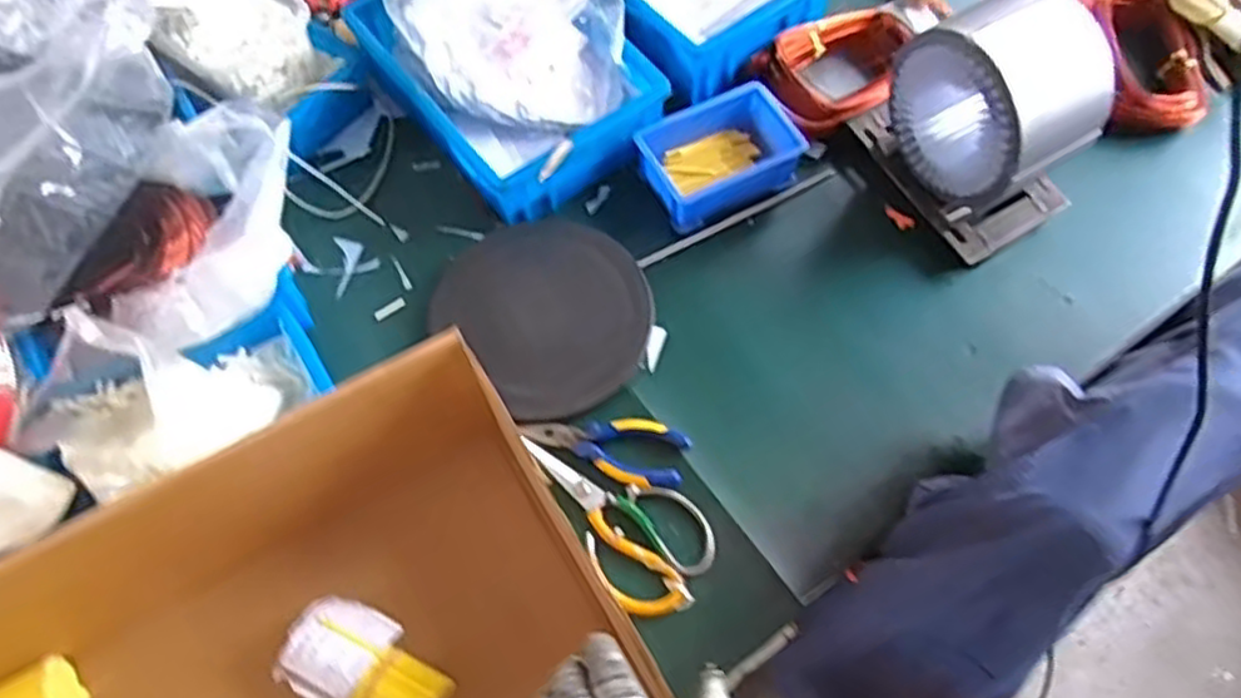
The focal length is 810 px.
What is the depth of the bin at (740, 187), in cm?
80.7
